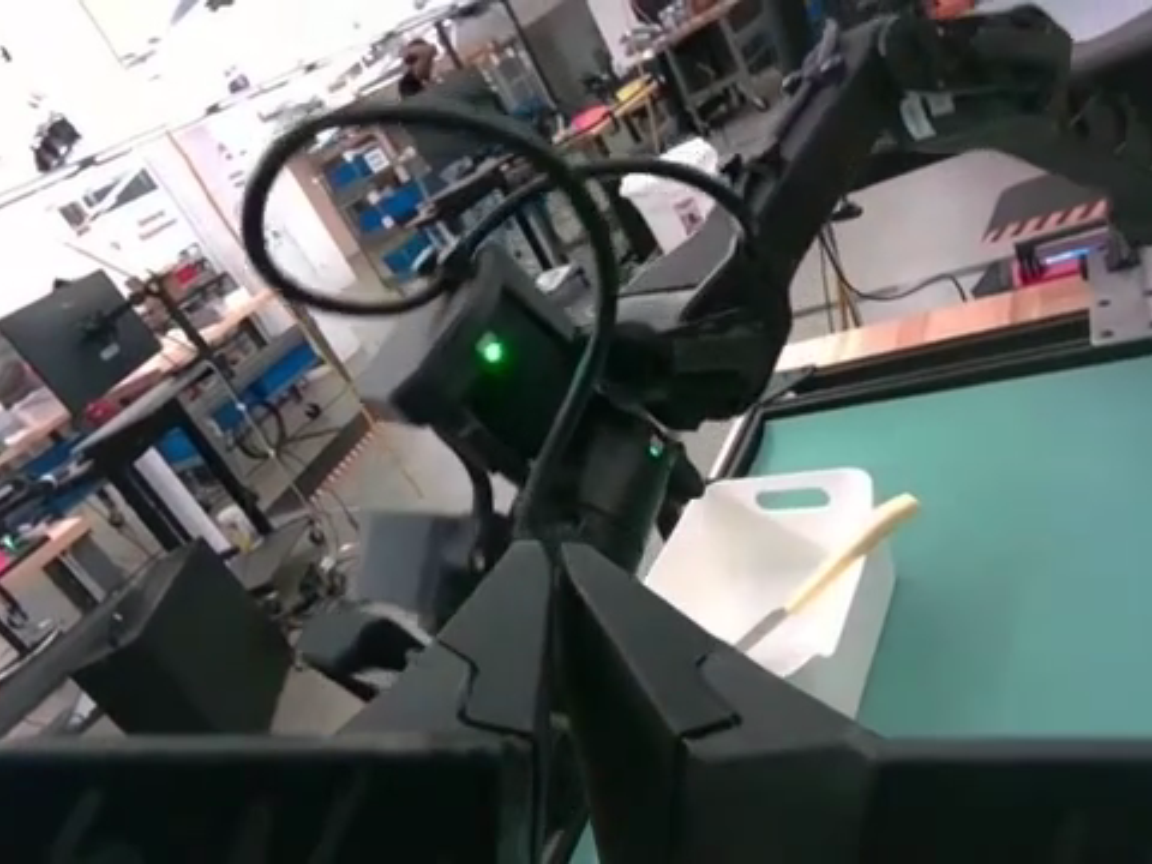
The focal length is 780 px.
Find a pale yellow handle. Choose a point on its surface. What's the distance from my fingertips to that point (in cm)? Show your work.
Where the fingertips would meet: at (554, 575), depth ≈ 11.0 cm
Pale yellow handle: at (898, 507), depth ≈ 48.8 cm
Ahead = object depth - fingertip depth = 48.8 - 11.0 = 37.8 cm
Right of the fingertips ≈ 25.3 cm
Down from the fingertips ≈ 2.4 cm
Distance = √(ahead² + right² + down²) = √(37.8² + 25.3² + 2.4²) = 45.5 cm
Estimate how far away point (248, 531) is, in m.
3.708
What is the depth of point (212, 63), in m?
5.094
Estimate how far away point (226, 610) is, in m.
2.613
